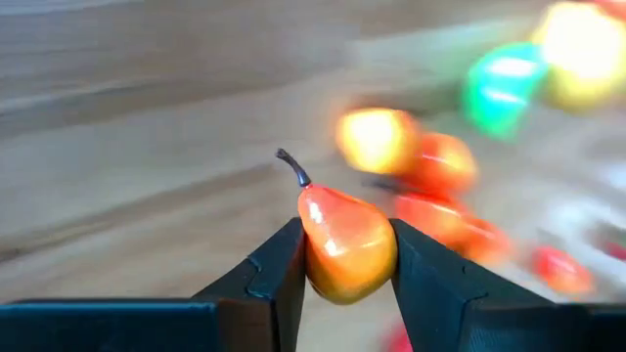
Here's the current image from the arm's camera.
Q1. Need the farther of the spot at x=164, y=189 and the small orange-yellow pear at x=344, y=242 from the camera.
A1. The spot at x=164, y=189

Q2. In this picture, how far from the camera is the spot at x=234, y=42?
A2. 4.8 in

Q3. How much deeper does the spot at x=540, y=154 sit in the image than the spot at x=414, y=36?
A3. 3.0 in

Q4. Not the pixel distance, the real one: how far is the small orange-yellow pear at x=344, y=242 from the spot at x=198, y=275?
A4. 3.9 in

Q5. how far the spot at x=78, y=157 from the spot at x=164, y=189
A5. 1.2 in

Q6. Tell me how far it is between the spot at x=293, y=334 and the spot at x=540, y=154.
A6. 9.1 in

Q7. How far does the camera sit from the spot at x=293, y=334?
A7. 3.2 in

